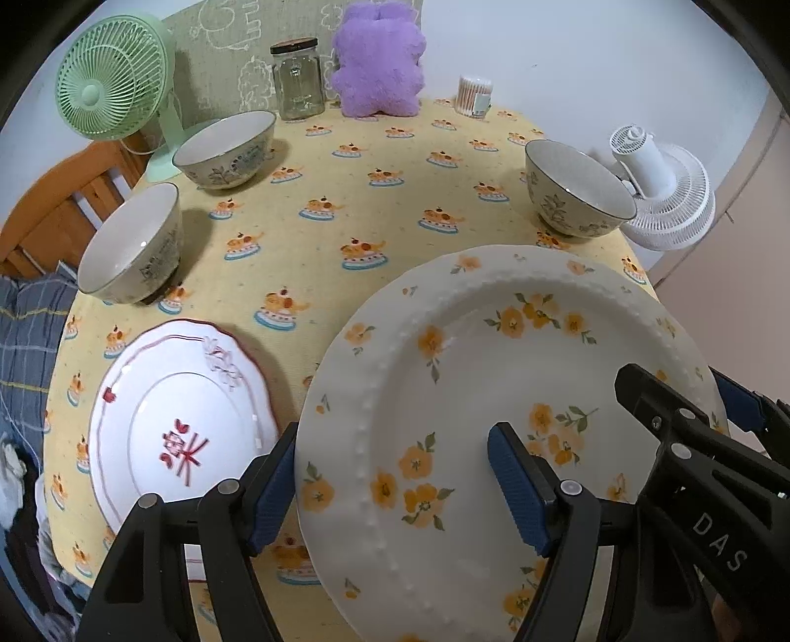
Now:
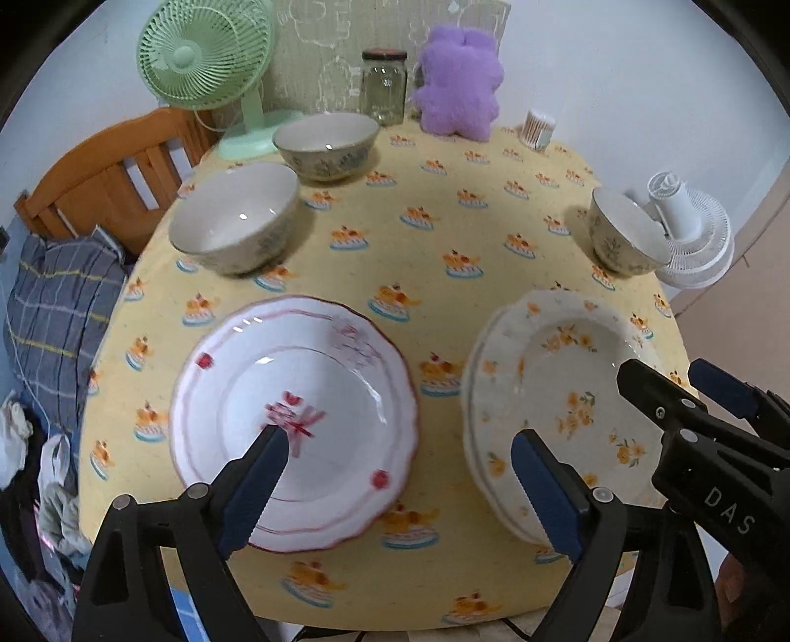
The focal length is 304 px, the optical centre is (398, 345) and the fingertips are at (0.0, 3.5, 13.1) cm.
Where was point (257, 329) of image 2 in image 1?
[145, 358]
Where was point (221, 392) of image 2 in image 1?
[129, 424]
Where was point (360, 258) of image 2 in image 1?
[251, 265]
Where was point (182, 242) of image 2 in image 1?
[85, 283]
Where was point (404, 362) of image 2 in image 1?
[265, 382]
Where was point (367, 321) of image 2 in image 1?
[233, 339]
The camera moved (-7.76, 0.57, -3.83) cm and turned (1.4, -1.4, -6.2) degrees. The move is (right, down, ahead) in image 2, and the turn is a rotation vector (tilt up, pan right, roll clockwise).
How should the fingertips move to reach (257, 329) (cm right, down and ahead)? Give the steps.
Match in image 1: (145, 358)
Lens distortion: too large to triangulate
Depth by eye ~ 21.2 cm
Right of the camera ~ -10.6 cm
Down from the camera ~ -1.2 cm
From the fingertips = (right, down, depth) - fingertips = (-10.6, -1.2, 21.2) - (0.0, 3.5, 13.1) = (-10.6, -4.7, 8.1) cm
If I closed now, would that point be between the fingertips? no
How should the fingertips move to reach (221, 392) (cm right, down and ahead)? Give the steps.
Match in image 1: (129, 424)
Lens distortion: too large to triangulate
Depth by eye ~ 20.2 cm
Right of the camera ~ -13.5 cm
Down from the camera ~ 3.6 cm
From the fingertips = (right, down, depth) - fingertips = (-13.5, 3.6, 20.2) - (0.0, 3.5, 13.1) = (-13.5, 0.1, 7.1) cm
If I closed now, would that point be between the fingertips? no
